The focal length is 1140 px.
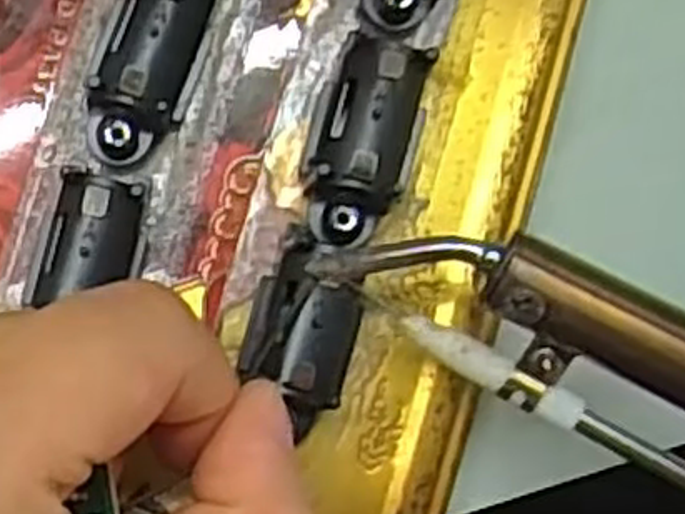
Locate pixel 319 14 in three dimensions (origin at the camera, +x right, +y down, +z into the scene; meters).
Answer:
(-0.005, -0.042, 0.204)

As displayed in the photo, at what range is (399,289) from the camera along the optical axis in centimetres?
20.3

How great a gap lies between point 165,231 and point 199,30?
0.112 ft

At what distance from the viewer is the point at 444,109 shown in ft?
0.682

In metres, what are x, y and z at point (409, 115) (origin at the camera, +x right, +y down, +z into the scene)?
(0.010, -0.024, 0.199)

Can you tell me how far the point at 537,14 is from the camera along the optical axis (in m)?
0.212

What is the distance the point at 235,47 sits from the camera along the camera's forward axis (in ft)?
0.661

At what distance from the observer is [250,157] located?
0.200 m

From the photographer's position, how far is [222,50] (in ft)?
0.659

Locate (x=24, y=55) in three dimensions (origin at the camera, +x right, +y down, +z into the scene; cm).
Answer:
(-5.6, -3.6, 19.6)

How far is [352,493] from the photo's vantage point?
197 millimetres

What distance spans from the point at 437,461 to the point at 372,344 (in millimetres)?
23

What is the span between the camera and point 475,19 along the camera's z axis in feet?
0.689

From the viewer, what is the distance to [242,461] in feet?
0.539
